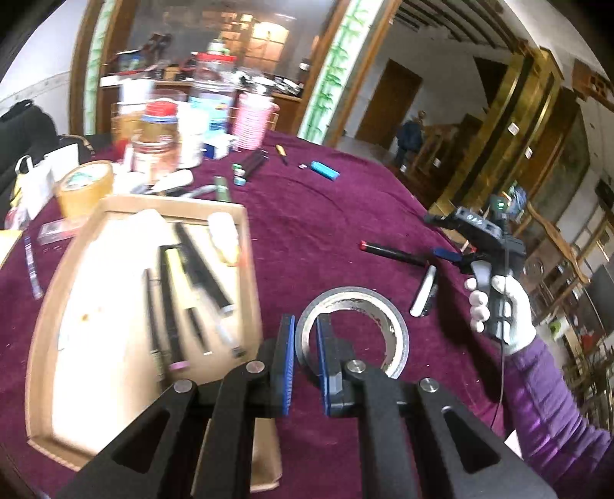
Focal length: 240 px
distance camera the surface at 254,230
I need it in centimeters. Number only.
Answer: 32.8
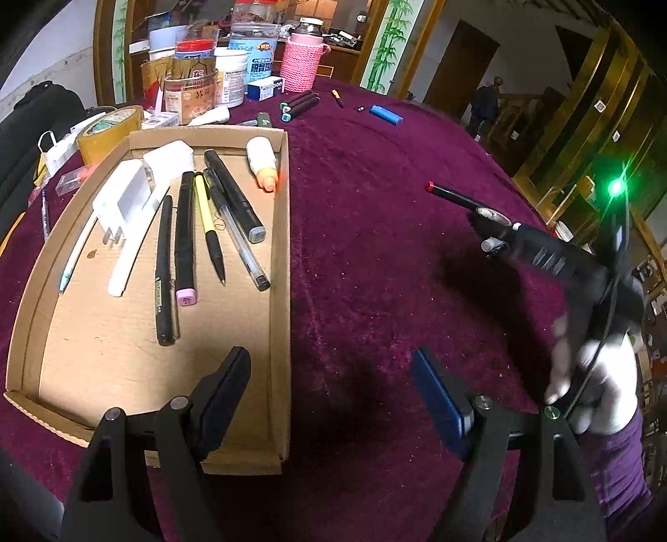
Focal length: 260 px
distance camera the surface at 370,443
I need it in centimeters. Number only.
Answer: 13.6
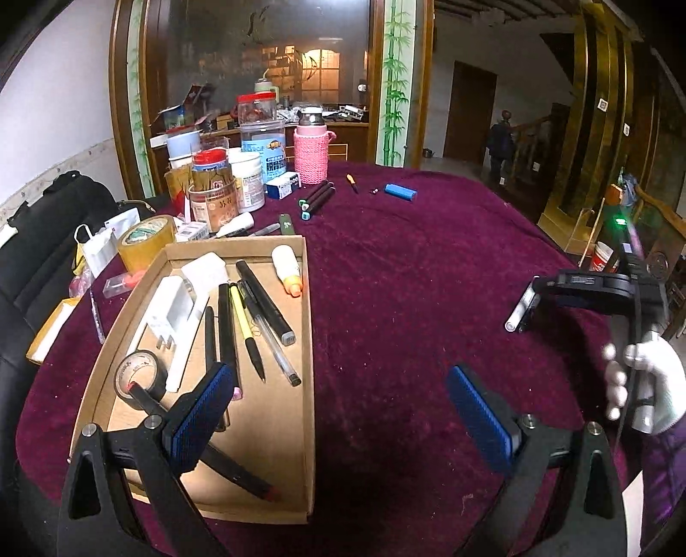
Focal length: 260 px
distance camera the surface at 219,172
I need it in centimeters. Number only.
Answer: 34.9
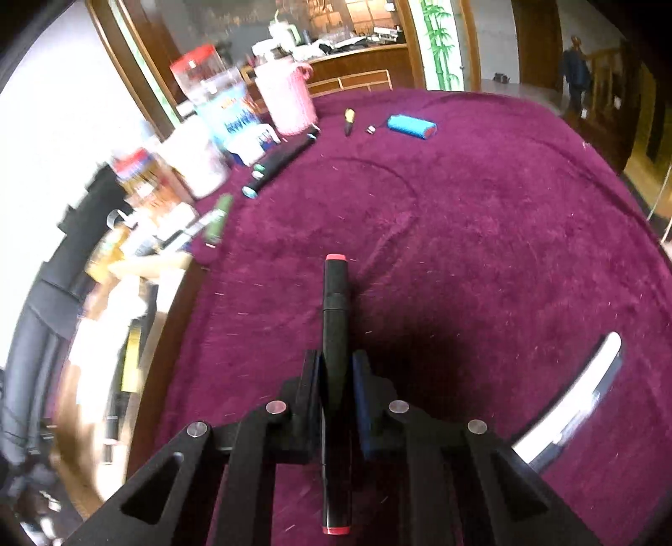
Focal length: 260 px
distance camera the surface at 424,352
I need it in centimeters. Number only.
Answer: 14.9
